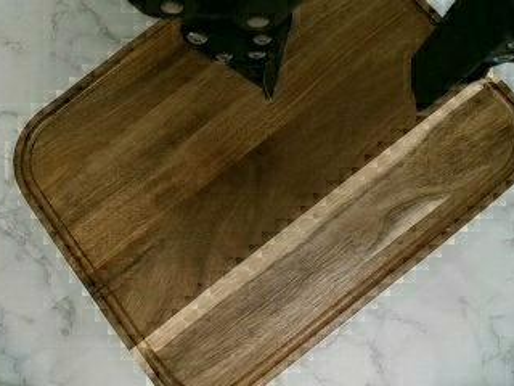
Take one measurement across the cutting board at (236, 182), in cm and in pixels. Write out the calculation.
Actual size ≈ 37.1 cm
Edge pixels: (92, 294), (425, 36)
Apparent size = √((425 - 92)² + (294 - 36)²) = 421 px
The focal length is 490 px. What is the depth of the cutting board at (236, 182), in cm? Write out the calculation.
Depth = focal length × actual size / apparent size = 490 × 37.1 / 421 = 43.2 cm
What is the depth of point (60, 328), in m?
0.434
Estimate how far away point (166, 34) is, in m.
0.463
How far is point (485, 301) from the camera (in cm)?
41.6
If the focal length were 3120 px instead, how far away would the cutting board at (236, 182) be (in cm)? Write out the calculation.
Depth = focal length × actual size / apparent size = 3120 × 37.1 / 421 = 274.9 cm
